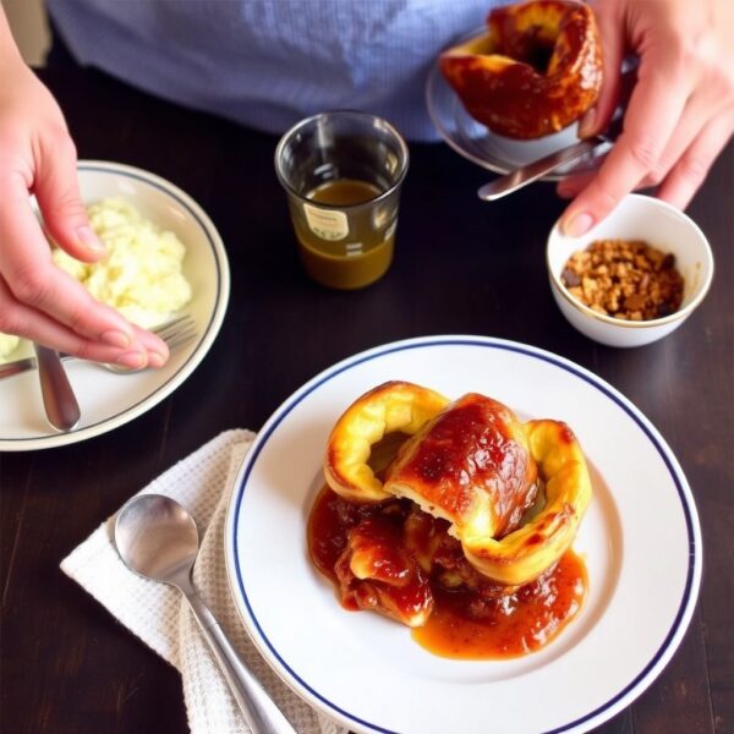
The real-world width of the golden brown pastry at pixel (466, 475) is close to 12.7 cm.
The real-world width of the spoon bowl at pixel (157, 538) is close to 4.2 cm.
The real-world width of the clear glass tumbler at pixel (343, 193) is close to 6.4 cm.
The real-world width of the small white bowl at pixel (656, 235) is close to 8.9 cm.
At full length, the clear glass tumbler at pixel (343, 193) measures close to 10.1 cm.
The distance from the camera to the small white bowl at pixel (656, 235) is 73.7 cm.
